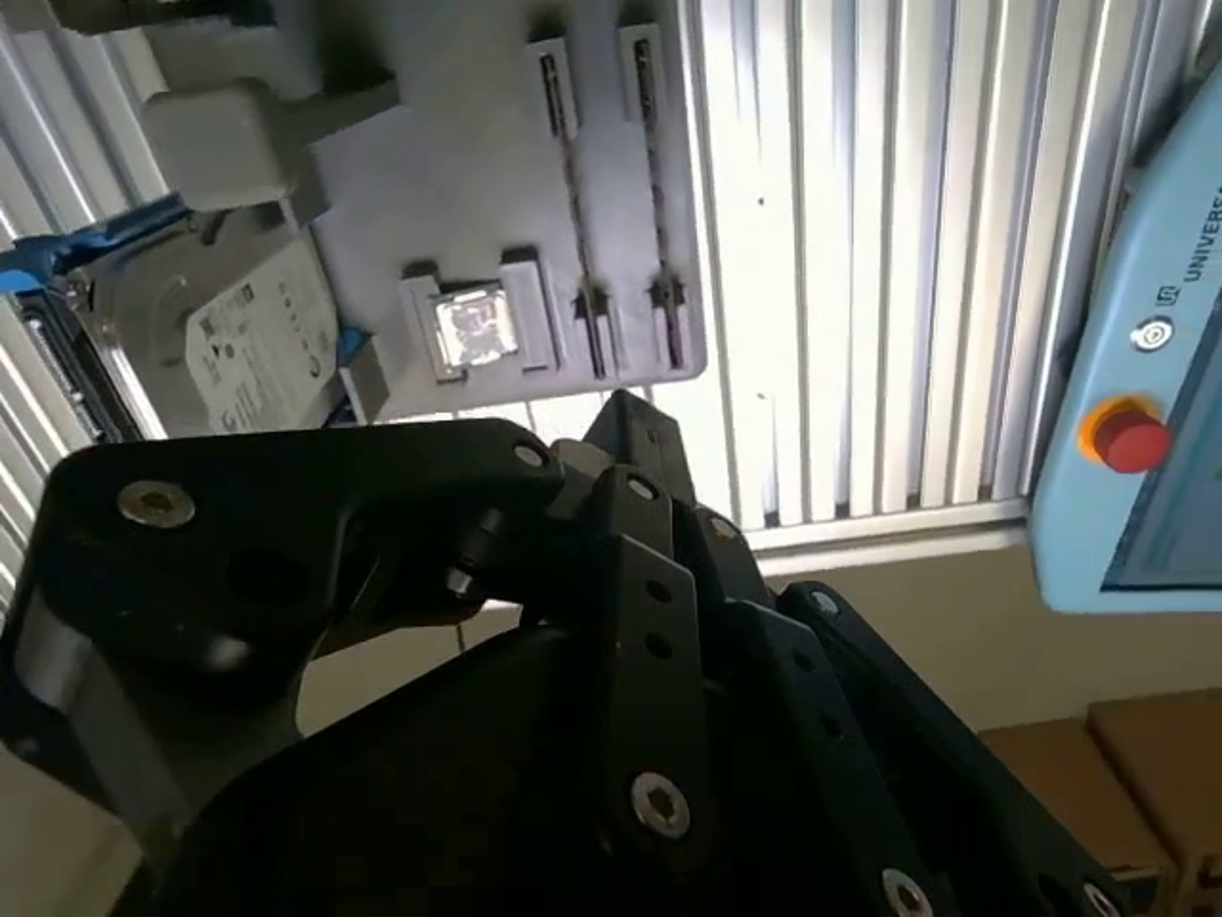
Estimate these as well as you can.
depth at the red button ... 346mm
